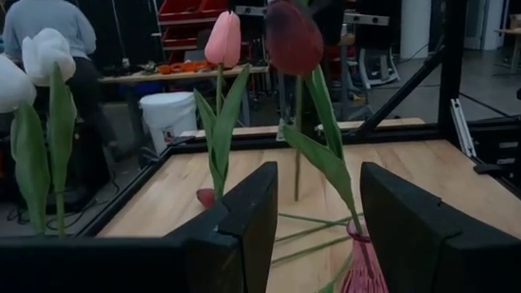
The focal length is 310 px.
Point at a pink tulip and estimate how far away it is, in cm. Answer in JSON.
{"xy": [224, 38], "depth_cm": 25.0}
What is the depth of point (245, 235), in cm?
6.0
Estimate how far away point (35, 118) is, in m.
0.236
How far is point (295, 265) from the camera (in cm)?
42.0
